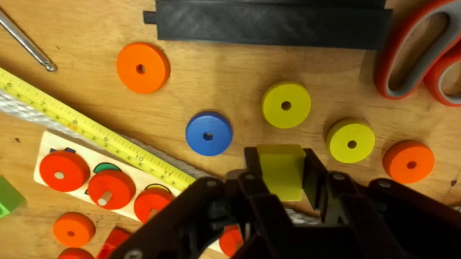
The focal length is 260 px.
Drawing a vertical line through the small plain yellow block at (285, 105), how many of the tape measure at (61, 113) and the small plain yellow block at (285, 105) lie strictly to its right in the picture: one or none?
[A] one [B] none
B
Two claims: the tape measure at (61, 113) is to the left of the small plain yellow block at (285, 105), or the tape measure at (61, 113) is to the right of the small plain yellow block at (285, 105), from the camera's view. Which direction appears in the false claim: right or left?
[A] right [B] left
A
